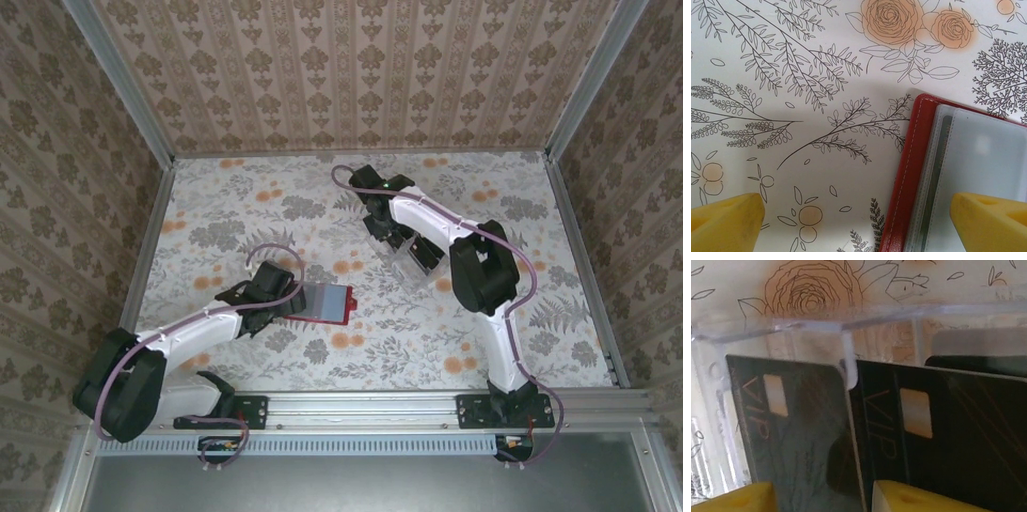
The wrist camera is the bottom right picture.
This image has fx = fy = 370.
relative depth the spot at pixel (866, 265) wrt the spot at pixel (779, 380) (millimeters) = 48
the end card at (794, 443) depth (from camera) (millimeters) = 103
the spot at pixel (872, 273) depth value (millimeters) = 149
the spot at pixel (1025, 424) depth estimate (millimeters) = 71
